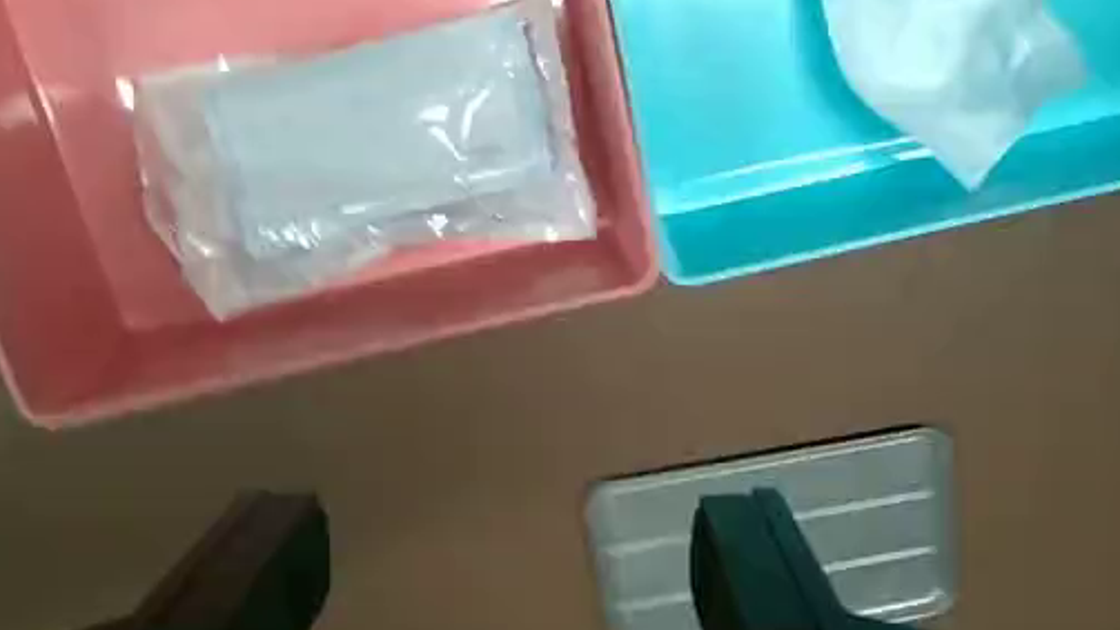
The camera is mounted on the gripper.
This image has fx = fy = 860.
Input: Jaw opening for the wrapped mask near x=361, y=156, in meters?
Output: 0.116 meters
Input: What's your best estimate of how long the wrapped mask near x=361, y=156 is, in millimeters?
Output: 254 millimeters
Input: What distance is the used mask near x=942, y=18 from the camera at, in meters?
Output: 0.473 meters
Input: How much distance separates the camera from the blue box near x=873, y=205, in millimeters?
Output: 467 millimeters
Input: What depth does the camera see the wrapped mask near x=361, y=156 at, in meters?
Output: 0.463 meters
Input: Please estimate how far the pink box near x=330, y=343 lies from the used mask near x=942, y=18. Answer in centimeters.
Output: 37.3 centimeters
